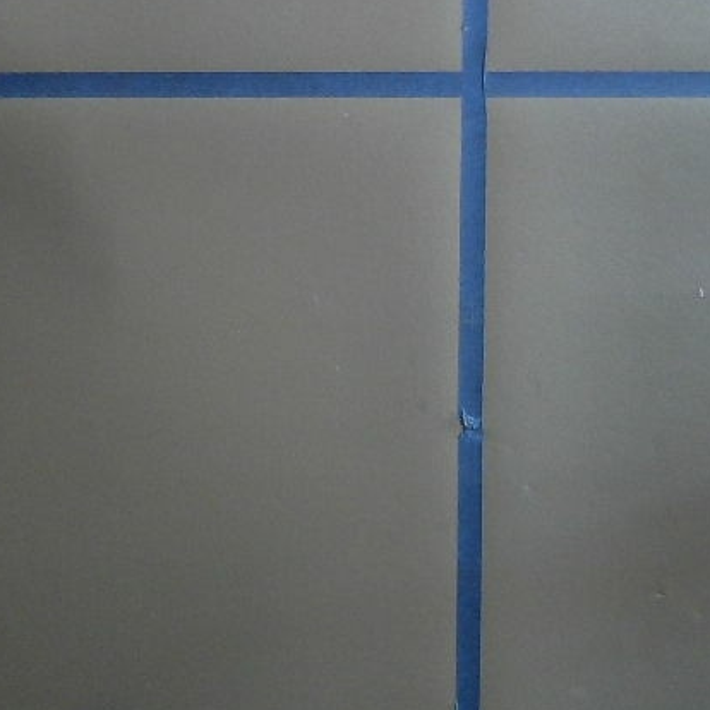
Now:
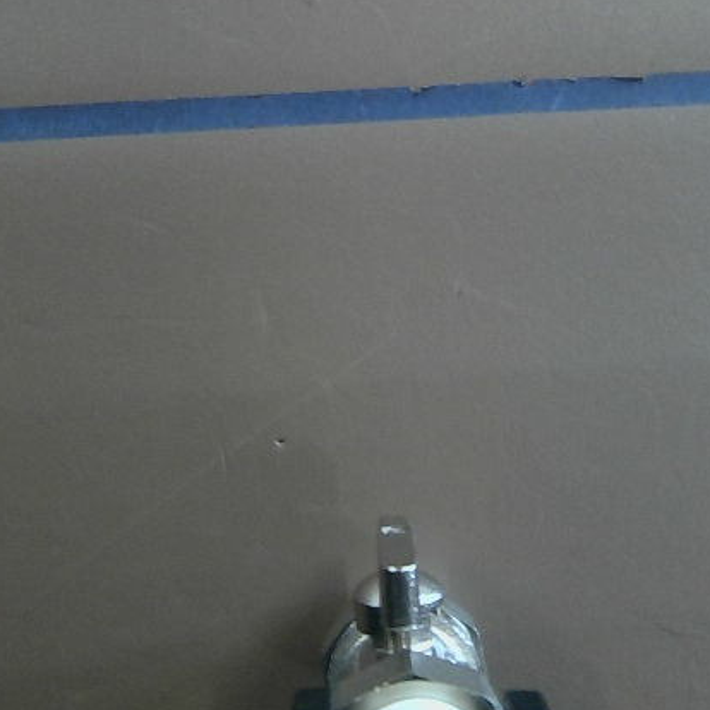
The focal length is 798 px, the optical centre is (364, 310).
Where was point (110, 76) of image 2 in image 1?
out of view
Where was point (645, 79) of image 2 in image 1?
out of view
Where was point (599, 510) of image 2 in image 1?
out of view
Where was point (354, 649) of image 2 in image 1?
out of view
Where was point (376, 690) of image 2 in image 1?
out of view
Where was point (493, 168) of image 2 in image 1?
out of view
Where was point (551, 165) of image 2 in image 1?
out of view
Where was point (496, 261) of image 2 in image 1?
out of view
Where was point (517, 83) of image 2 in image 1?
out of view
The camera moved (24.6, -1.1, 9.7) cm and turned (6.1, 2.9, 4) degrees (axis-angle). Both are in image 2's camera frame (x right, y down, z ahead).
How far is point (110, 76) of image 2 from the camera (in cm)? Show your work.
Match in image 1: out of view, so can't triangulate
Estimated depth ≈ 23.7 cm
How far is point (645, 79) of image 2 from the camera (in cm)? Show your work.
Match in image 1: out of view, so can't triangulate
Estimated depth ≈ 24.2 cm
